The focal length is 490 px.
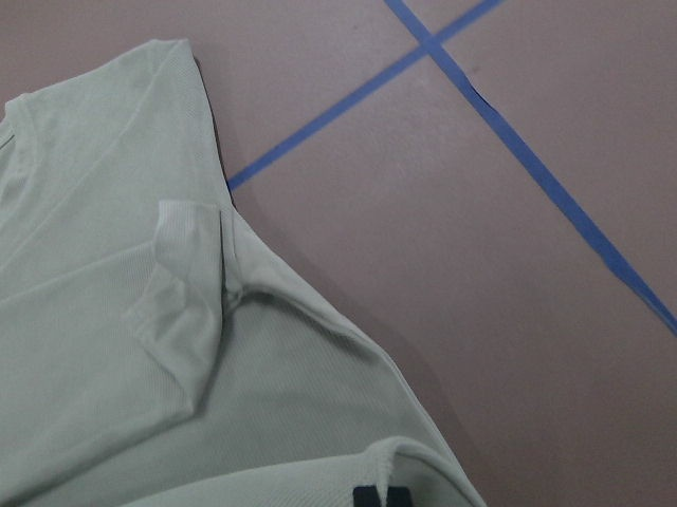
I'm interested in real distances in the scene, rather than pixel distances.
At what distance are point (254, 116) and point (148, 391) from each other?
210mm

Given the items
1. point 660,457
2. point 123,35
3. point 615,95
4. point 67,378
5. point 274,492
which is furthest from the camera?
point 123,35

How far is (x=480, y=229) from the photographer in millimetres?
295

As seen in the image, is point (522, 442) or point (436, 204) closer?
point (522, 442)

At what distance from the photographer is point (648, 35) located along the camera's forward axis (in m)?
0.30

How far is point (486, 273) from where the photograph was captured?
0.939ft

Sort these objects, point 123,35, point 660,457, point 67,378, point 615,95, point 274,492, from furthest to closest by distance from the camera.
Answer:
point 123,35 > point 67,378 > point 615,95 > point 660,457 > point 274,492

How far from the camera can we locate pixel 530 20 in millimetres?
324

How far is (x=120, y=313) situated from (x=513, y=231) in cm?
27.4

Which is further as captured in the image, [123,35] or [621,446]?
[123,35]

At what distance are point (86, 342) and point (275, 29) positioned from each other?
0.916 ft

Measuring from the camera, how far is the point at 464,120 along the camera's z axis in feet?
1.04

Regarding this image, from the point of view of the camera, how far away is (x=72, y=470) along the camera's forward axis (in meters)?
0.33

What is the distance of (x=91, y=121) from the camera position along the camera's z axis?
418mm

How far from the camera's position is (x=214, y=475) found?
299 millimetres

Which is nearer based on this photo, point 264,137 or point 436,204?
point 436,204

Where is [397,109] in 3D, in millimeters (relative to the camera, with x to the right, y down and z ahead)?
(39, -98, 335)

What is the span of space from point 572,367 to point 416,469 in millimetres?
105

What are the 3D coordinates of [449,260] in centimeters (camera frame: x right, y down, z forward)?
(6.6, 0.5, 29.5)

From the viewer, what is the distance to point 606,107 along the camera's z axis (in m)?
0.29

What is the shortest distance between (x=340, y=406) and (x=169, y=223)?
181mm

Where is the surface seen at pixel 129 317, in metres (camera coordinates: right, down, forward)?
(-0.150, 0.047, 0.349)

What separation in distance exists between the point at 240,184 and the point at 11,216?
217 millimetres
